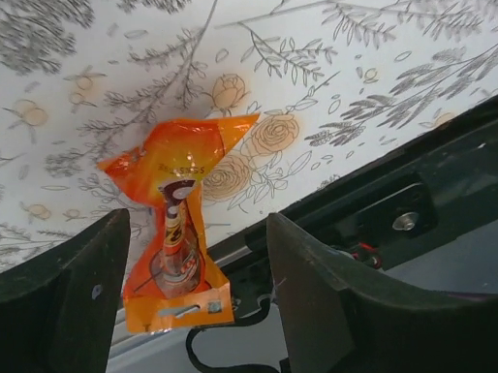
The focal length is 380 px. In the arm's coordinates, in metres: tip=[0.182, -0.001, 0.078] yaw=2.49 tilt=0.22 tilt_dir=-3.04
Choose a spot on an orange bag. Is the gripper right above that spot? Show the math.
Orange bag: pixel (174, 276)
Where the gripper would land: (191, 187)
Offset right in the picture: about -0.010 m
Offset up in the picture: about -0.071 m
Picture right, in the arm's axes = (cos(yaw), sin(yaw)) = (cos(2.49), sin(2.49)) = (-0.795, 0.606)
Picture up, in the arm's axes = (-sin(yaw), cos(yaw)) = (-0.606, -0.795)
Move = offset right * picture right + offset up * picture up = -0.010 * (-0.795, 0.606) + (-0.071) * (-0.606, -0.795) = (0.051, 0.050) m
Target = tip + move = (0.182, -0.001) + (0.051, 0.050) = (0.233, 0.049) m
Length of the move = sqrt(0.051^2 + 0.050^2) = 0.071 m
Lined up (within 0.02 m)? 0.071 >= 0.02, so no
